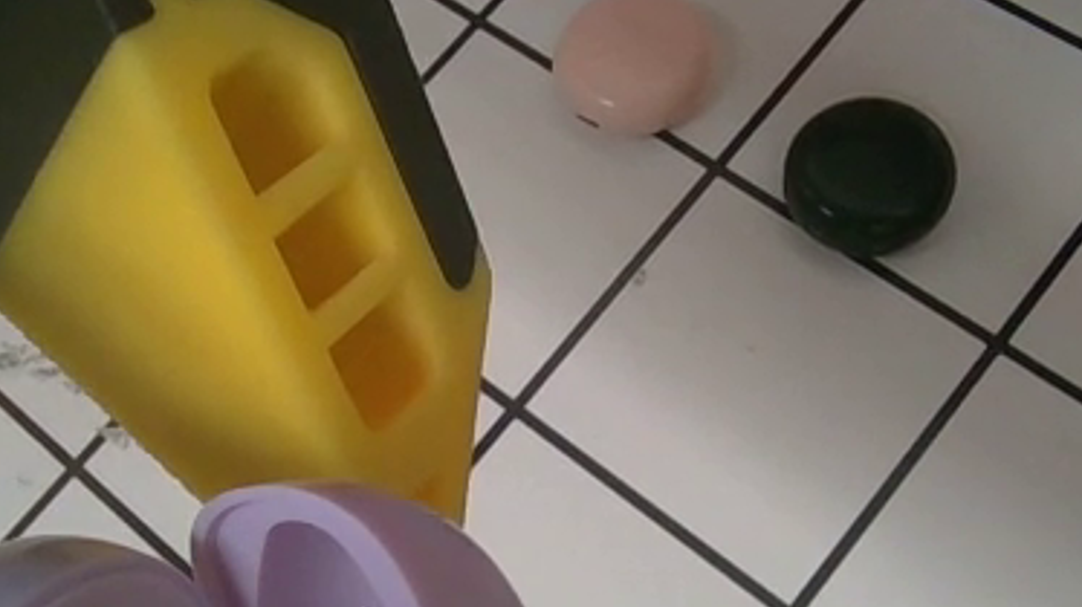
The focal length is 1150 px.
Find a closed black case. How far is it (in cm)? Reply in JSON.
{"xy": [869, 177], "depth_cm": 32.9}
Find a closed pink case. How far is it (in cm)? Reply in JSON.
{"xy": [632, 62], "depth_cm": 35.4}
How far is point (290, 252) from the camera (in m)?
0.10
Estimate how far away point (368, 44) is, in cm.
9.9
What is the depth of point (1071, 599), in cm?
30.4
